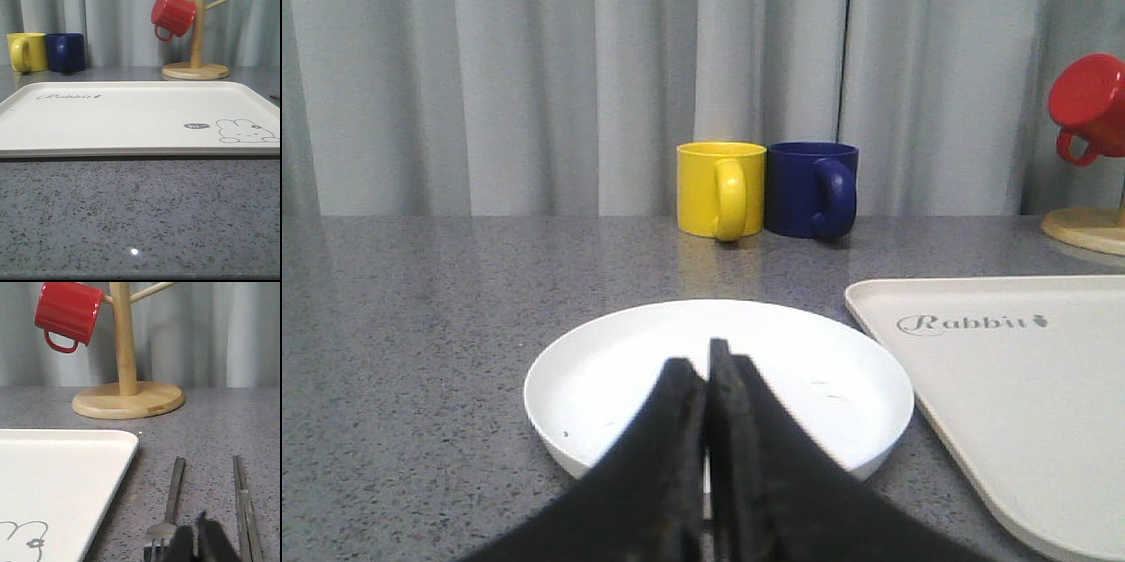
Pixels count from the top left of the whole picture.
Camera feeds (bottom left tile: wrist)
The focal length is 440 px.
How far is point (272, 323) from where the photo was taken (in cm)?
63.2

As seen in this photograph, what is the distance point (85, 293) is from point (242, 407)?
0.236 metres

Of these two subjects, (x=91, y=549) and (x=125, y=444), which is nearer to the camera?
(x=91, y=549)

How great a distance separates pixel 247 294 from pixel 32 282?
31.8cm

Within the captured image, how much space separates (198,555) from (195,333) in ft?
1.931

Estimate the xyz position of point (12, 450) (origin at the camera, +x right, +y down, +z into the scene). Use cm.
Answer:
(-12.6, 2.9, 46.5)

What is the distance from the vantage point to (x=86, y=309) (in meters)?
0.532

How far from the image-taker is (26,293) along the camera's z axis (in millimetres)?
701

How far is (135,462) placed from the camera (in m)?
0.423

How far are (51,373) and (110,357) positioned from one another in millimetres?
102

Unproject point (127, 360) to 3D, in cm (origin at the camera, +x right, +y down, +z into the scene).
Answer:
(-1.7, -7.9, 58.8)

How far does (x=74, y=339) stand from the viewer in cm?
55.9

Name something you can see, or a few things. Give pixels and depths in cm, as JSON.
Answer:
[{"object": "steel fork", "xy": [172, 500], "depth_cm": 34.5}]

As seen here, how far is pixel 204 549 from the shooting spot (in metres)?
0.094

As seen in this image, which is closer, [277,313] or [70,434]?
[70,434]

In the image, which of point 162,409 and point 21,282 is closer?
point 162,409

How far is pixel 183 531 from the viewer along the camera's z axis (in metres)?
0.107

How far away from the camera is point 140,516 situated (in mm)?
331
